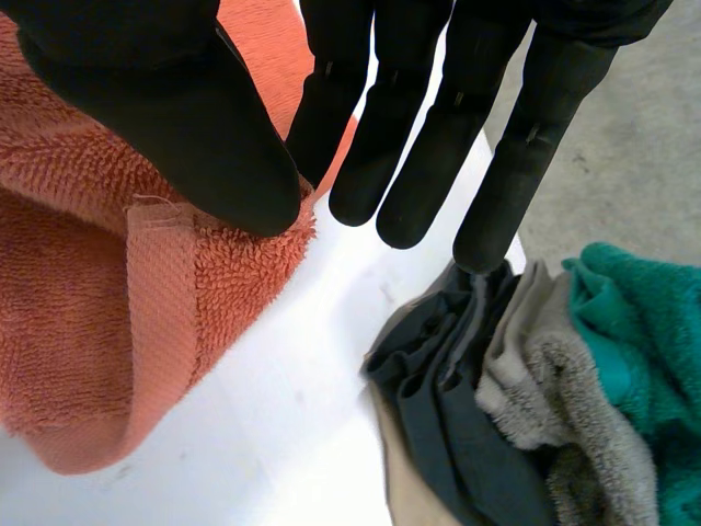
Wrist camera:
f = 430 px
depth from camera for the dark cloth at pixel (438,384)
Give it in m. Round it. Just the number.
0.25
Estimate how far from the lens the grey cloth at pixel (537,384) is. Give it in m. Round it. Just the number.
0.25
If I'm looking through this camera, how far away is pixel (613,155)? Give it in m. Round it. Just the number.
0.55
